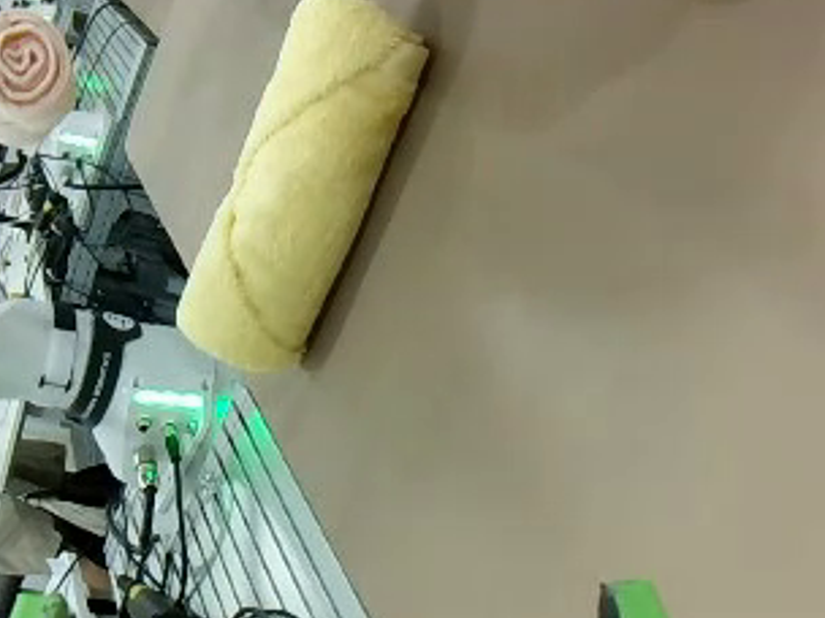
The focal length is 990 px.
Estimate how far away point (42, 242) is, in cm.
239.4
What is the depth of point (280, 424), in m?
0.60
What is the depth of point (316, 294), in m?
0.56
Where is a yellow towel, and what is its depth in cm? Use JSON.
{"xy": [283, 229], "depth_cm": 53.1}
